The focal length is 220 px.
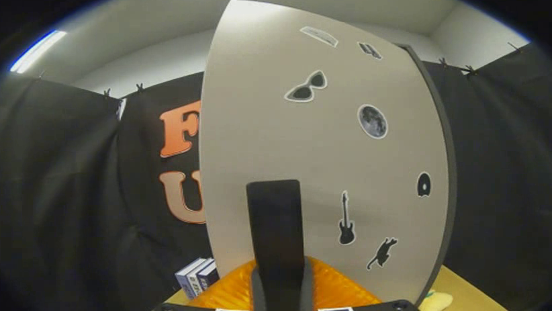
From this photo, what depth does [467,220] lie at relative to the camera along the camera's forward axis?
2.379ft

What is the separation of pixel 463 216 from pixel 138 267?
69.93 inches

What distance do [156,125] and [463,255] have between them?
186.7 cm

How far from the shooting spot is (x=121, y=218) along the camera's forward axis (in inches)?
38.28

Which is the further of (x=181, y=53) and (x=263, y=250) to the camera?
(x=181, y=53)

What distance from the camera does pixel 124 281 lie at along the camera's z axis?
32.12 inches

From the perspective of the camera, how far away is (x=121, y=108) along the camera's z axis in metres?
1.20

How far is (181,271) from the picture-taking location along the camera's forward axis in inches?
22.93

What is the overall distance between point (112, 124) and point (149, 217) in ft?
2.39

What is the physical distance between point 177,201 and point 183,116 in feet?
1.69

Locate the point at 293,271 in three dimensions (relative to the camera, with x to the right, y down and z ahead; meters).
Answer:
(0.010, 0.080, 0.115)

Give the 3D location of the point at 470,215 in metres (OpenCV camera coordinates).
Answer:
(0.956, 0.290, 0.721)

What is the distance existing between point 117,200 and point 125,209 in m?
0.07

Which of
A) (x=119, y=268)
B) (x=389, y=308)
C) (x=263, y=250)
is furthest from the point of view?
(x=119, y=268)

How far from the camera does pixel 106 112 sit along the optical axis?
3.582 feet

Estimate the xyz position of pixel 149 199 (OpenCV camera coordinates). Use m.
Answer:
(-0.713, 0.252, 1.063)

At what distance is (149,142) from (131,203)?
41.6 centimetres

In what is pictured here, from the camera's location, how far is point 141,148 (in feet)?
3.71

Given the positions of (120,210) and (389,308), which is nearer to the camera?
(389,308)

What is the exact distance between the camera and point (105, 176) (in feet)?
3.21

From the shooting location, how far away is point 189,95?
1.15m

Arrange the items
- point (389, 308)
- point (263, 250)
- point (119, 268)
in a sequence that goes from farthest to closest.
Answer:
point (119, 268)
point (263, 250)
point (389, 308)

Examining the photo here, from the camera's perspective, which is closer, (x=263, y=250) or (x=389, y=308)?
(x=389, y=308)
